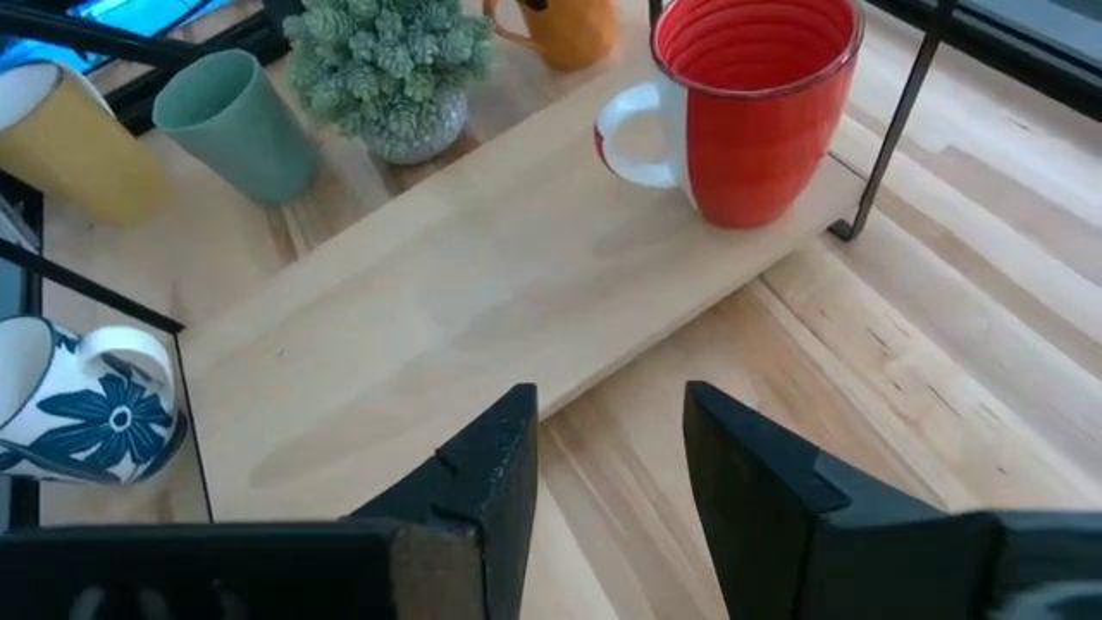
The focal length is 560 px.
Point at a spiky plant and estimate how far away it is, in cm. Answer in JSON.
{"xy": [384, 52], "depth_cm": 36.2}
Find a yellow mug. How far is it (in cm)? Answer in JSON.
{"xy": [71, 152], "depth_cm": 46.3}
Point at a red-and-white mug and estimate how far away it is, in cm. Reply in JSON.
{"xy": [755, 59], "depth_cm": 28.0}
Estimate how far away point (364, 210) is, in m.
0.46
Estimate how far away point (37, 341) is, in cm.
31.8
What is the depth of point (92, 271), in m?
0.50
